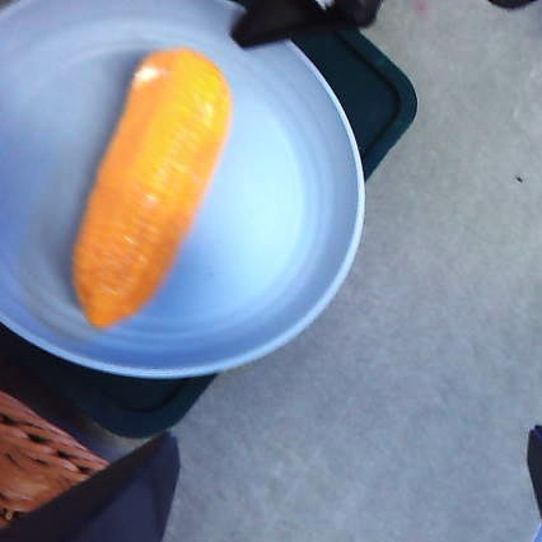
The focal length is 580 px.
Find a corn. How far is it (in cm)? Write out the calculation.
Location: (163, 152)
Edges: (98, 325), (200, 55)
Size in the image = √((200 - 98)² + (325 - 55)²) = 289 px
Physical size ≈ 13.6 cm
Depth = focal length · physical size / size in the image = 580 · 13.6 / 289 = 27.3 cm
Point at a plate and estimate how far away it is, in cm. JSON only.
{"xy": [33, 88], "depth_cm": 29.6}
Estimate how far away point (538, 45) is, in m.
0.427
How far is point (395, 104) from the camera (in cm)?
37.0
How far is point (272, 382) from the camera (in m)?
0.313
